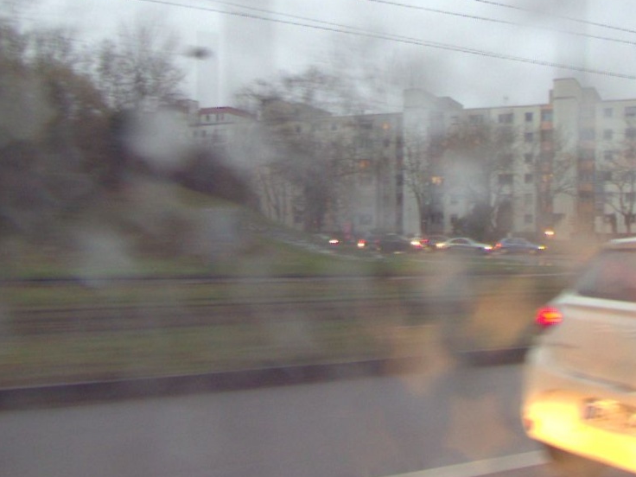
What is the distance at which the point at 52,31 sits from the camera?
1957cm

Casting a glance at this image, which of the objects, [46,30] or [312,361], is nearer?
[312,361]

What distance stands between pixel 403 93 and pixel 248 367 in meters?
18.7

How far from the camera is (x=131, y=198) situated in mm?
40928

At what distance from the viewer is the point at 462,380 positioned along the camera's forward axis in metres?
4.35

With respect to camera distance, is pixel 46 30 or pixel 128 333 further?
pixel 46 30

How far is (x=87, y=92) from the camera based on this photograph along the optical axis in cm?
4759

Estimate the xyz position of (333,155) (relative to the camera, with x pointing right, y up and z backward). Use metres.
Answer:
(0.97, 5.52, -58.44)

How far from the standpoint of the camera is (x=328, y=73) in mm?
25174

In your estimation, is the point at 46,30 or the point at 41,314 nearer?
the point at 41,314

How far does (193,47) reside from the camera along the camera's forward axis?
22.5 m

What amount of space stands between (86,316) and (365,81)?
14.6m

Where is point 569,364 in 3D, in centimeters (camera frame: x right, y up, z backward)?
(112, -54, -388)

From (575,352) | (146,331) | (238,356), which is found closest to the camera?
(575,352)

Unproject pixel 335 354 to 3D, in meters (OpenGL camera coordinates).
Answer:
(0.17, -1.15, -8.78)

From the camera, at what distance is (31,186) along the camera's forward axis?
3718 cm

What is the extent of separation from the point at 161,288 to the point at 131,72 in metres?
28.9

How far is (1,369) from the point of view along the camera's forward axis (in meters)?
7.42

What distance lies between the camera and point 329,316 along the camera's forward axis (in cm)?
1223

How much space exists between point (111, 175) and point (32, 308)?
3005 centimetres

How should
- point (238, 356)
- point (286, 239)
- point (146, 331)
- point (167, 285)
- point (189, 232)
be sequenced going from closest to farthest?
point (238, 356)
point (146, 331)
point (167, 285)
point (189, 232)
point (286, 239)

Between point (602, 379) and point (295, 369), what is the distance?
4.84m

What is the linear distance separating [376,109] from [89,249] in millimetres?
14208
